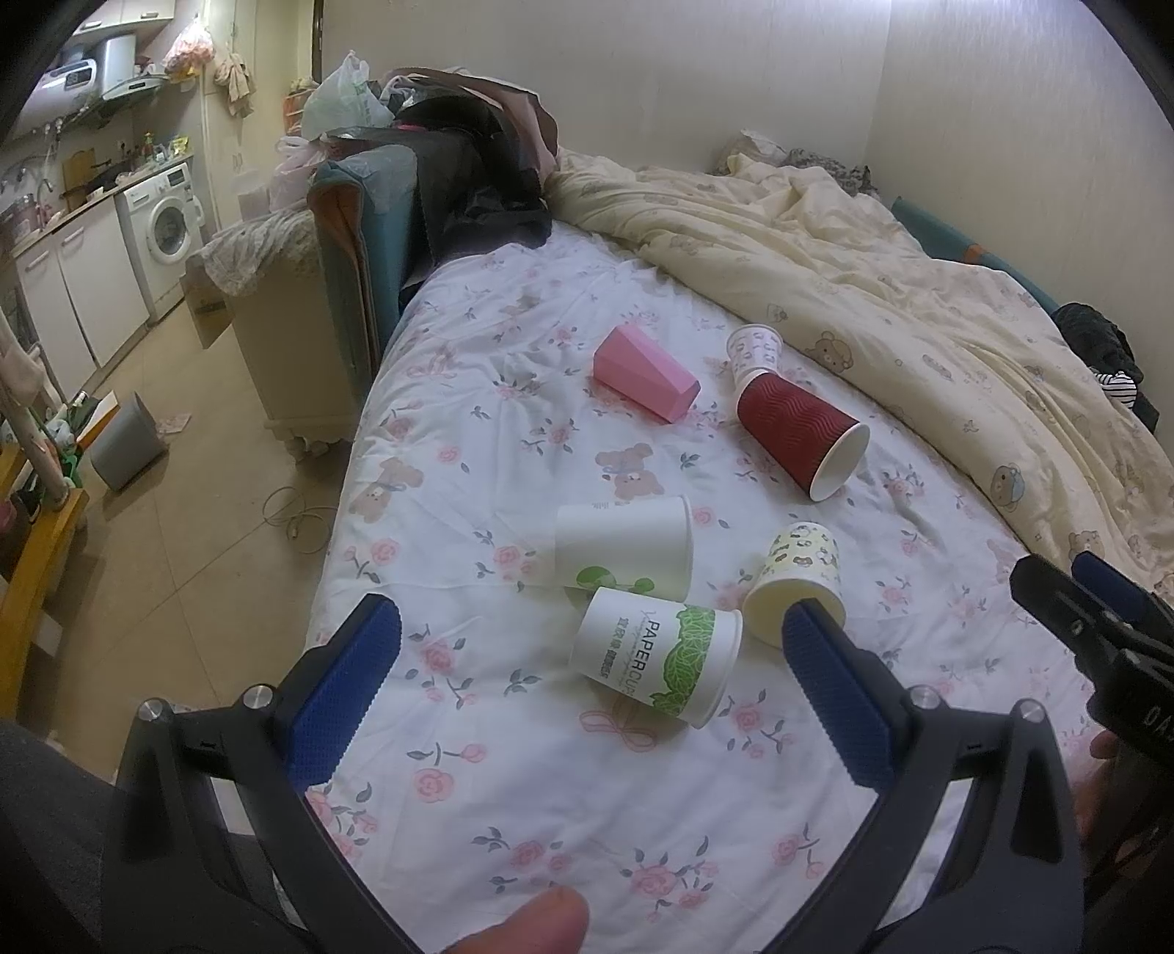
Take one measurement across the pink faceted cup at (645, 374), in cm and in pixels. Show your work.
Actual size ≈ 6.2 cm
Opposite edges: (629, 401), (662, 347)
Size in the image = sqrt((662 - 629)^2 + (401 - 347)^2) = 63 px
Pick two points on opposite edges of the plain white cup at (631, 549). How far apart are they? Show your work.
Actual size ≈ 8.3 cm
Opposite edges: (553, 549), (693, 549)
Size in the image = 693 - 553 = 140 px
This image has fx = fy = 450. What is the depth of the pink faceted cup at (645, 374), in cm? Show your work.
Depth = focal length * actual size / size in the image = 450 * 6.2 / 63 = 44.3 cm
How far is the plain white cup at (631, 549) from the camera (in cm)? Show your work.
Depth = focal length * actual size / size in the image = 450 * 8.3 / 140 = 26.7 cm
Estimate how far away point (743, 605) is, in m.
0.28
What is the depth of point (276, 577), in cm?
74.6
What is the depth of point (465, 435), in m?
0.37
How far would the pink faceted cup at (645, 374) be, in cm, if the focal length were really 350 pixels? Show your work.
Depth = focal length * actual size / size in the image = 350 * 6.2 / 63 = 34.4 cm
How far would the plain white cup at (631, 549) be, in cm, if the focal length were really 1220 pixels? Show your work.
Depth = focal length * actual size / size in the image = 1220 * 8.3 / 140 = 72.3 cm
